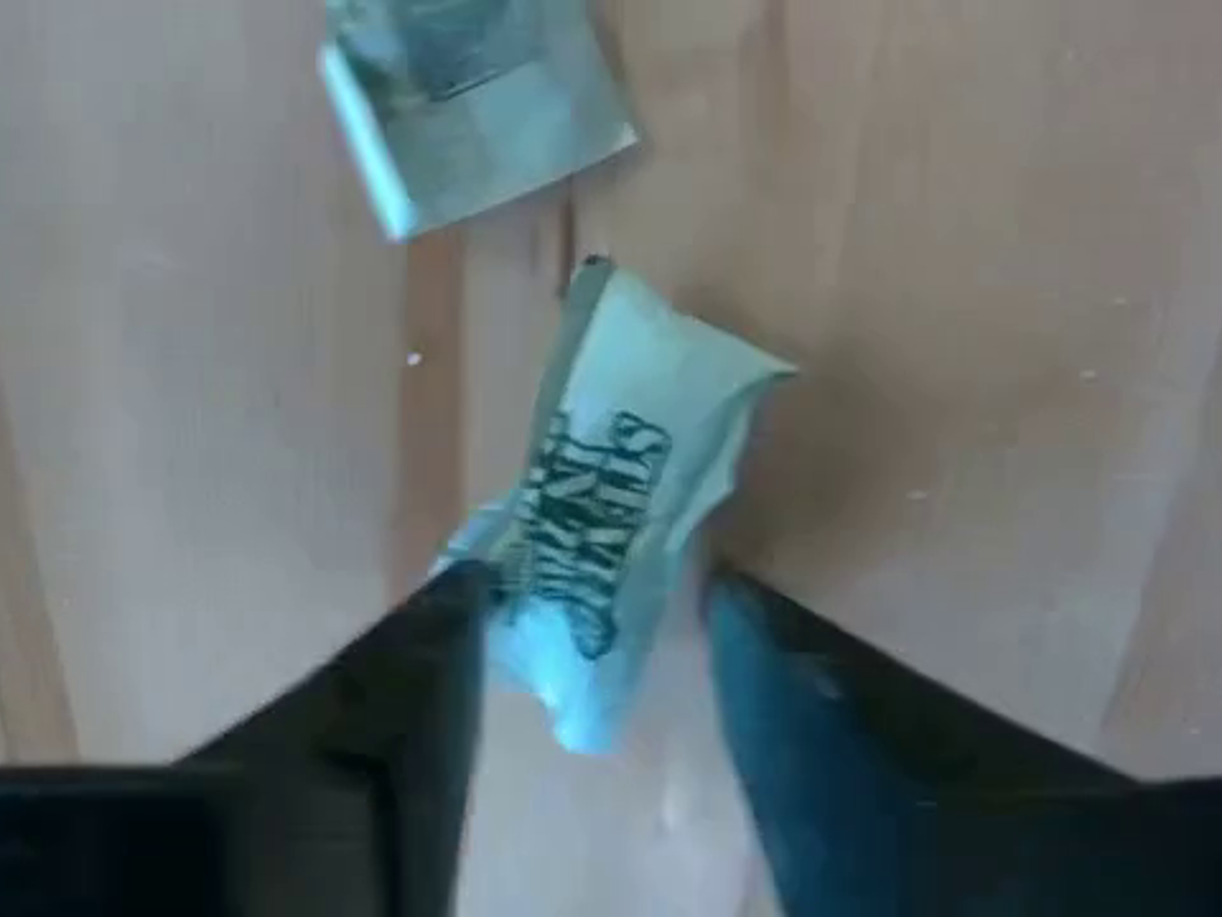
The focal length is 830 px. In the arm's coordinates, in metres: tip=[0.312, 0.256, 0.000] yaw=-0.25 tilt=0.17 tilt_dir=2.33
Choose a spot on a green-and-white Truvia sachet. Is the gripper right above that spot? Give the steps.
Green-and-white Truvia sachet: at (469, 85)
Going straight down, the gripper lands at: (612, 610)
Gap right in the image ≈ -0.016 m
Gap up in the image ≈ 0.063 m
Image right, in the arm's axes = (cos(yaw), sin(yaw)) = (cos(-0.25), sin(-0.25)) = (0.969, -0.247)
Image up, in the arm's axes = (-sin(yaw), cos(yaw)) = (0.247, 0.969)
Move = gap right · image right + gap up · image up = -0.016 · (0.969, -0.247) + 0.063 · (0.247, 0.969) = (0.000, 0.065) m
Goal = tip + move = (0.312, 0.256) + (0.000, 0.065) = (0.312, 0.321) m
Distance to move = √(0.000² + 0.065²) = 0.065 m
Lined up (within 0.02 m)? 0.065 ≥ 0.02, so no
